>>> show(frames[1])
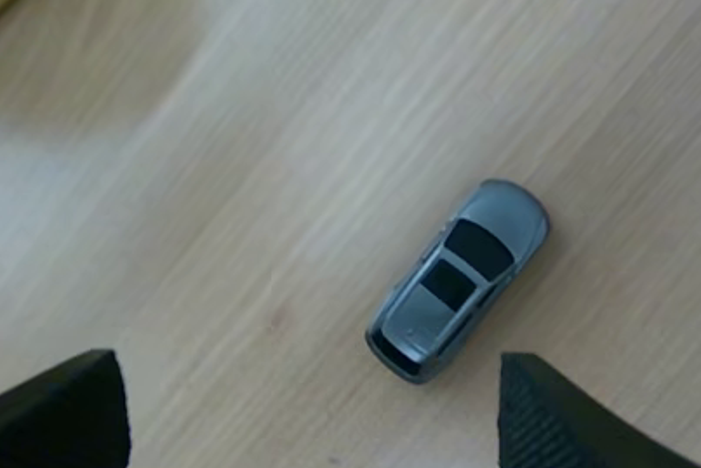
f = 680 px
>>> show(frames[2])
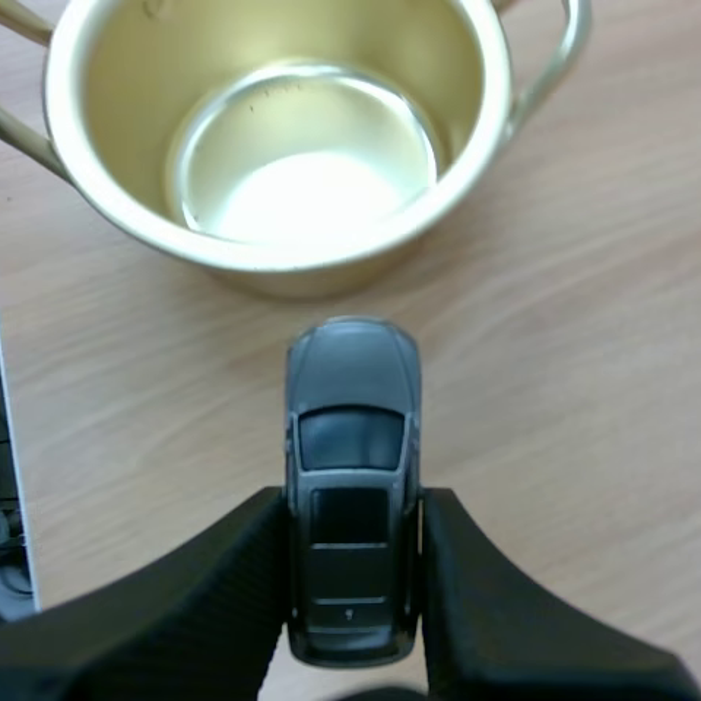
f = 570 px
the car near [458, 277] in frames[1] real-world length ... 0.067 m
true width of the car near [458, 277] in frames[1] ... 0.025 m
